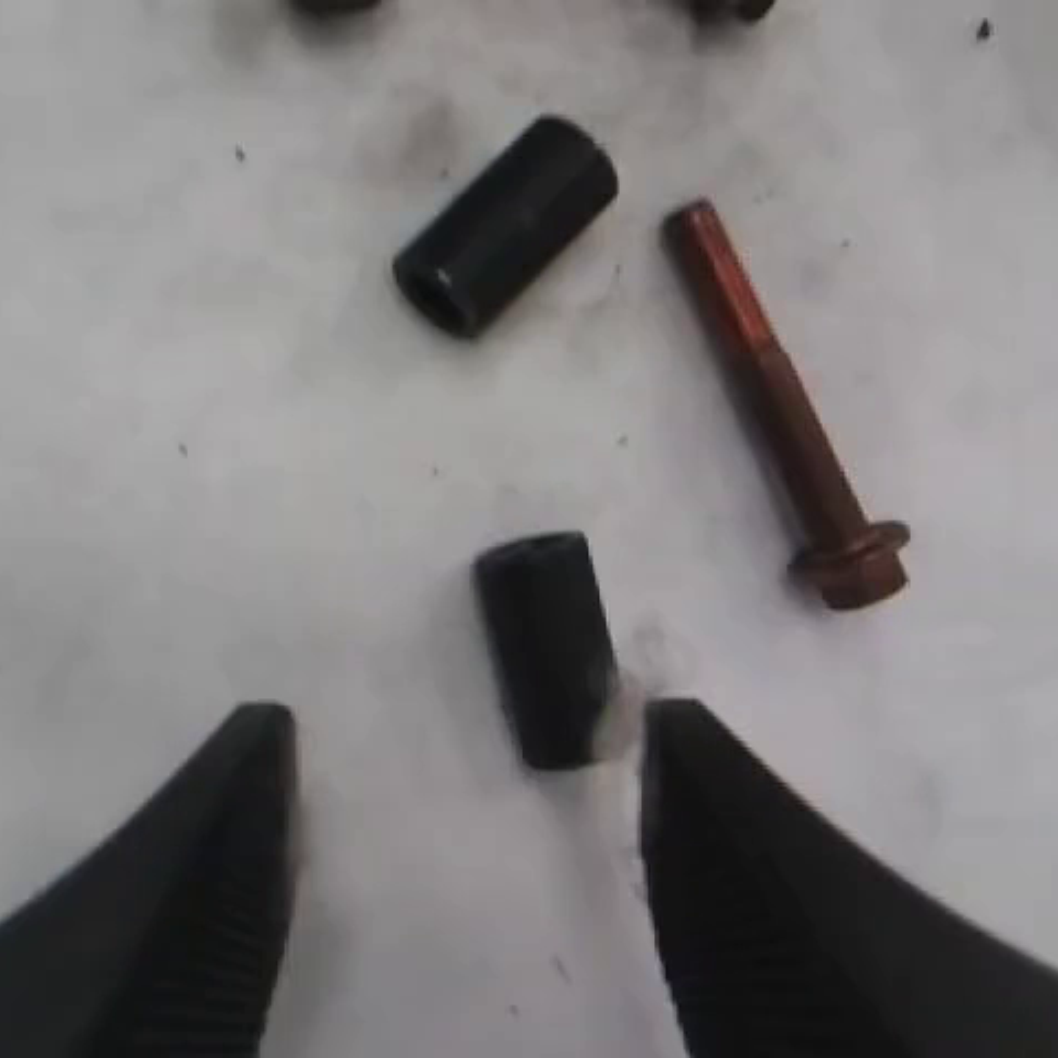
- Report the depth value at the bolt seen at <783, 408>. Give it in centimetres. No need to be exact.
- 18 centimetres
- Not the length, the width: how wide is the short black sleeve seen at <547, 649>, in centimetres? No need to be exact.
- 2 centimetres
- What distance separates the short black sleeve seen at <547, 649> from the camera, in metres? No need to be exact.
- 0.17 metres
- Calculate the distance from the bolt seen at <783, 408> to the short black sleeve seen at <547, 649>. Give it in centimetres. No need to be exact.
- 6 centimetres
